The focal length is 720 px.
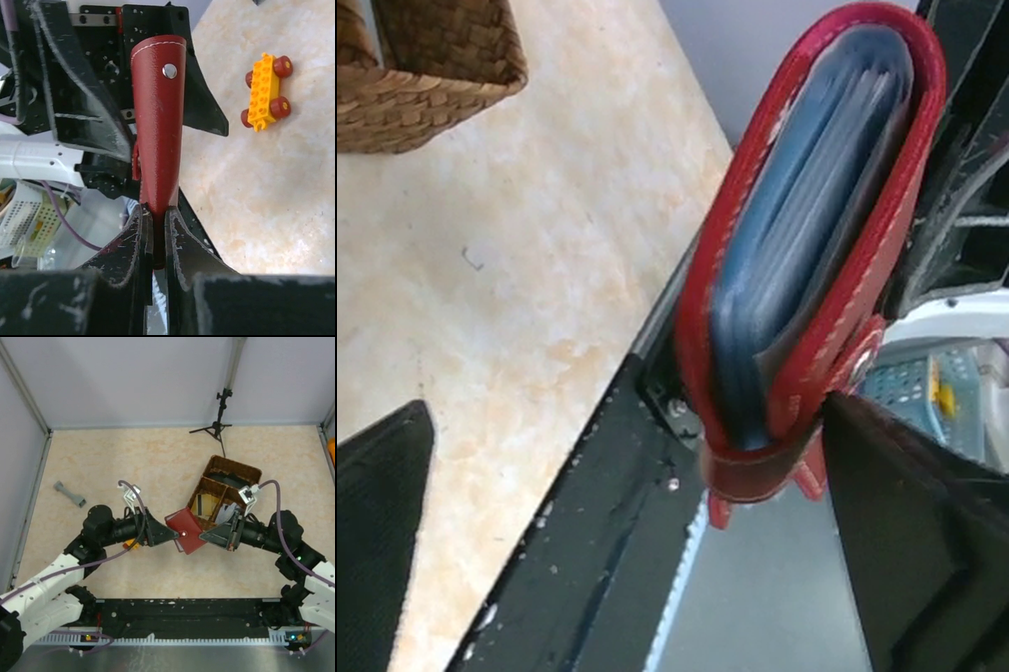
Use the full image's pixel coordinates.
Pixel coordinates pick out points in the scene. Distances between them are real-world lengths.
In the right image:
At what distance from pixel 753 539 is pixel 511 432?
0.266 meters

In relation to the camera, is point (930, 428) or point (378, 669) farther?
point (930, 428)

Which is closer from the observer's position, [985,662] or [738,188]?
[985,662]

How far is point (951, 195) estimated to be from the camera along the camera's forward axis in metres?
0.197

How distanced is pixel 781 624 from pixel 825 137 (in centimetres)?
53.1

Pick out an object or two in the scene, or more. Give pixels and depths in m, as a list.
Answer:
- holder (802,236): 0.126 m

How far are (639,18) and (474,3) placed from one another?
1.039ft

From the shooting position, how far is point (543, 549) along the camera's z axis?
0.382 m

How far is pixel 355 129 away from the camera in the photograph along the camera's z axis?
293mm

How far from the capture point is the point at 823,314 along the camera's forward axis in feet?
0.422

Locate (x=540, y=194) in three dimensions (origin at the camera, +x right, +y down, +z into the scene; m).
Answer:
(-0.084, -0.089, 0.448)

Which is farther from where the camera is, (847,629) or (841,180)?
(847,629)

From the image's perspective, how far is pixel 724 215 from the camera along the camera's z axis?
0.407 ft

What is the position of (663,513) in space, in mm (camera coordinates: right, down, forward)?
(-7, 117, 475)

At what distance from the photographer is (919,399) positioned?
0.818 metres

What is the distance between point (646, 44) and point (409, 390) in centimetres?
42.0

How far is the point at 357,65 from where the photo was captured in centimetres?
24.7

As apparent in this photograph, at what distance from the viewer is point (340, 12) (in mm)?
253
